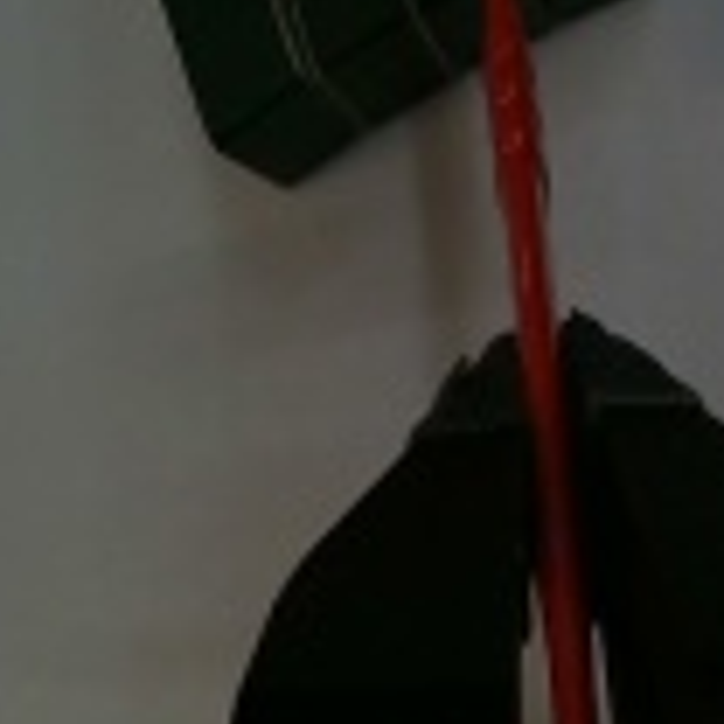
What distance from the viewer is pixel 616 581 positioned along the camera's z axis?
0.330ft

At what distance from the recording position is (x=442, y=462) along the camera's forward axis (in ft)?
0.338

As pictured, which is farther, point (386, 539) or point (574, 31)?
point (574, 31)

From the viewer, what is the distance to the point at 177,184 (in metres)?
0.259

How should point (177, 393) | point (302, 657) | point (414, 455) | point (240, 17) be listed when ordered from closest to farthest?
1. point (302, 657)
2. point (414, 455)
3. point (240, 17)
4. point (177, 393)

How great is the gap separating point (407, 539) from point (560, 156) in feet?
0.497

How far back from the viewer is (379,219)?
243 mm

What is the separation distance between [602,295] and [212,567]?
0.098 m

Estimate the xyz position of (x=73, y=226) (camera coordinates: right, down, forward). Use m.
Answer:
(-0.068, -0.024, 0.268)

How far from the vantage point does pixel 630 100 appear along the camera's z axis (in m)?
0.227

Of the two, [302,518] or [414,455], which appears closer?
[414,455]

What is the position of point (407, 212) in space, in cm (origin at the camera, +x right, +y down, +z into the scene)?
(1.0, -2.5, 24.2)

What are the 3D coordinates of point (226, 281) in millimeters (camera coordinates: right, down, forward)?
(-30, -14, 255)

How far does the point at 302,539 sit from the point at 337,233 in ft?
0.168

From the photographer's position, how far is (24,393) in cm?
26.9

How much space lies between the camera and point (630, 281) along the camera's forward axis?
22.5cm

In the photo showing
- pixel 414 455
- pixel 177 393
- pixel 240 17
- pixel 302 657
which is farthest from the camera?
pixel 177 393

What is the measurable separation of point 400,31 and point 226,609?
10.6 centimetres

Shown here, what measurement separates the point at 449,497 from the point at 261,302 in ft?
0.519

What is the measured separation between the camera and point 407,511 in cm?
9.6

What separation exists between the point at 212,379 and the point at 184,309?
1.4 centimetres

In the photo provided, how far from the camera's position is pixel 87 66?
26.9 centimetres
